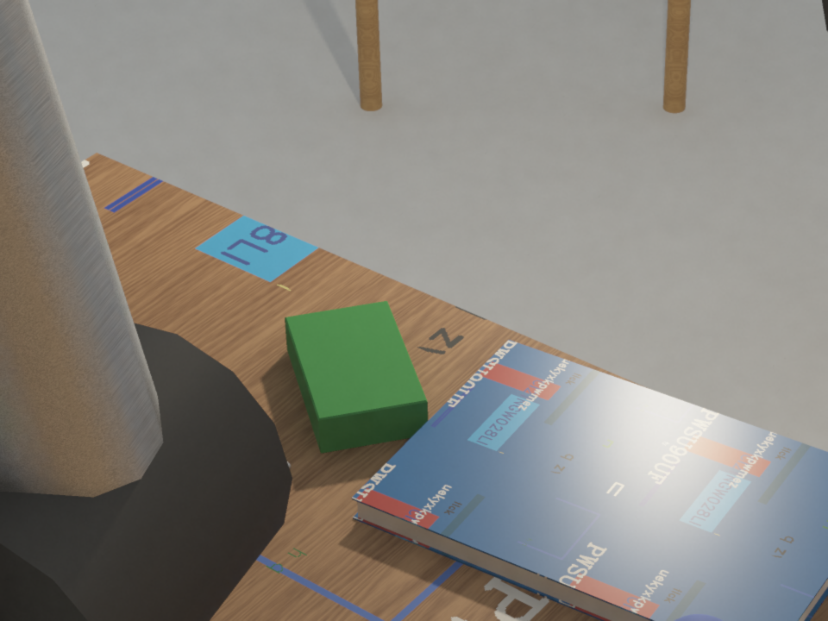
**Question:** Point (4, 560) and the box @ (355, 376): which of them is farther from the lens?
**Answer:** box @ (355, 376)

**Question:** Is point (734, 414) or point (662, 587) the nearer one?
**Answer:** point (662, 587)

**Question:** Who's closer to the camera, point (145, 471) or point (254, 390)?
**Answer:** point (145, 471)

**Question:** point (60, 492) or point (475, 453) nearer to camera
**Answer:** point (60, 492)

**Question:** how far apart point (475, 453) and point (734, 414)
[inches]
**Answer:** 47.5

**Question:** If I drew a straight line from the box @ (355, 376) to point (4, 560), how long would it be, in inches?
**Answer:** 16.4

